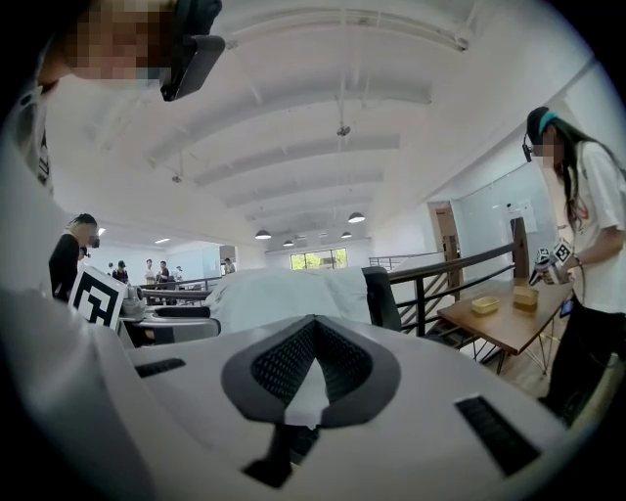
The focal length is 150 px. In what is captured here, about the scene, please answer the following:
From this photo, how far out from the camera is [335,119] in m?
2.48

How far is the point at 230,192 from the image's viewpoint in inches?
179.69

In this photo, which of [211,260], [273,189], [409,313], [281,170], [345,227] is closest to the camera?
[409,313]

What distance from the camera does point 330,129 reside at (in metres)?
2.74

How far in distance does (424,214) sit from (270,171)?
464.8cm

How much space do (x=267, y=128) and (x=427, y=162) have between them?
134.98 inches

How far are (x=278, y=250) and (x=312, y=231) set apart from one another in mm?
2316

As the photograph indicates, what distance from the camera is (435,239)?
3.49m

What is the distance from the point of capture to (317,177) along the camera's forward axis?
457.5 centimetres

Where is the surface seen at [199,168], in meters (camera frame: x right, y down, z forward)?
(-3.103, -2.134, 3.143)

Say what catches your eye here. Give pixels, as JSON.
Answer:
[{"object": "wooden table", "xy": [502, 320]}, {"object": "dark chair", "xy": [380, 293]}, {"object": "garment", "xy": [285, 293]}, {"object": "person", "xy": [587, 245]}]

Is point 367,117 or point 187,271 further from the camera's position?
point 187,271

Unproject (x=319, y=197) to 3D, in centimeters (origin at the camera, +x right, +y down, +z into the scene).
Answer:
(23.5, -195.7, 558.8)

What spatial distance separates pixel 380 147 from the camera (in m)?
3.15

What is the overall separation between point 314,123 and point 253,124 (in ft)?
4.08

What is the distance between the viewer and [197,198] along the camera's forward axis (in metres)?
4.09

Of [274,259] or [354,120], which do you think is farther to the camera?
[274,259]

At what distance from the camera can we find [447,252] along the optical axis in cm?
243.1
